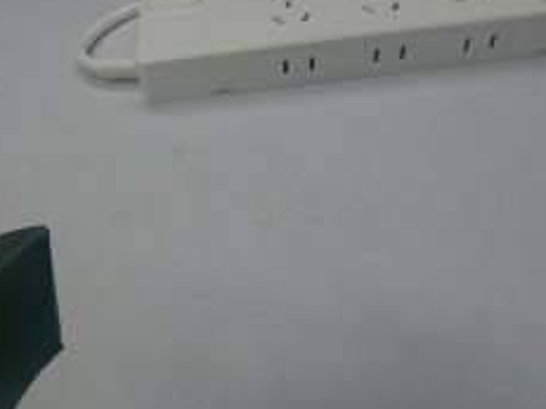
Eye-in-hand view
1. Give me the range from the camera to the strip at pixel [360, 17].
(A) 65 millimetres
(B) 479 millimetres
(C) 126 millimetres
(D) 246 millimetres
D
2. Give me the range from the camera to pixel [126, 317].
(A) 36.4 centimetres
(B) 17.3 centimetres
B
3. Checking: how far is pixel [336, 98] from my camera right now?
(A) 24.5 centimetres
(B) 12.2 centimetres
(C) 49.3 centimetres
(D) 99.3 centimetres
A
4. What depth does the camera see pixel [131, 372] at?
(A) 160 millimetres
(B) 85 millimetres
A
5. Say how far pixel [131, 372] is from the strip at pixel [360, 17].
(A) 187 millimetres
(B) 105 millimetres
A
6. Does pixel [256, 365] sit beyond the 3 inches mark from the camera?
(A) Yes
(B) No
A
